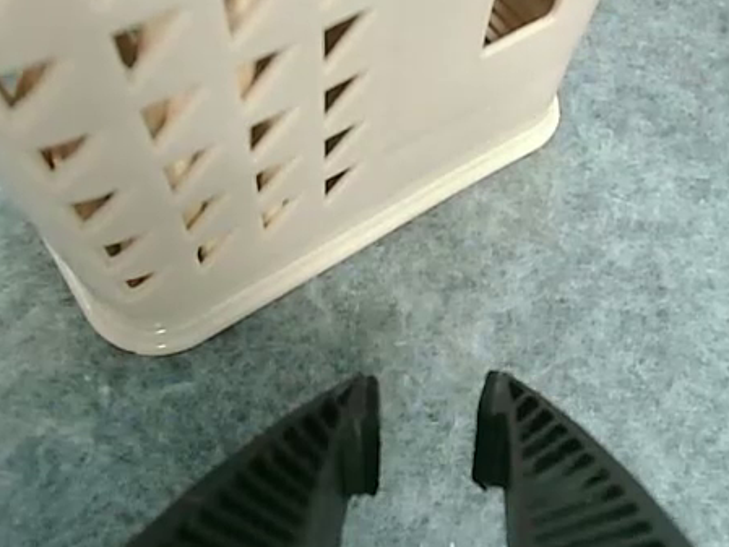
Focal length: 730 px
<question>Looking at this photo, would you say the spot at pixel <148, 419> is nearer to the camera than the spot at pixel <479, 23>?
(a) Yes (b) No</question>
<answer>b</answer>
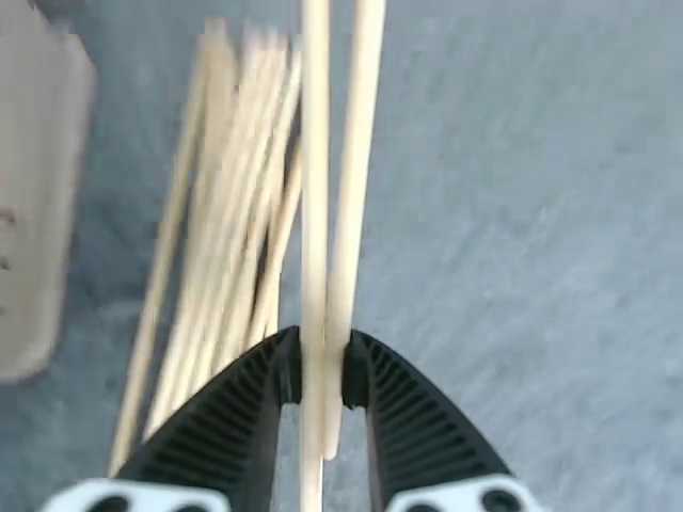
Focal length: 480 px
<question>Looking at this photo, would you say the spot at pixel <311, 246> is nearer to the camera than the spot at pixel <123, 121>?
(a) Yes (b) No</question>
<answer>a</answer>
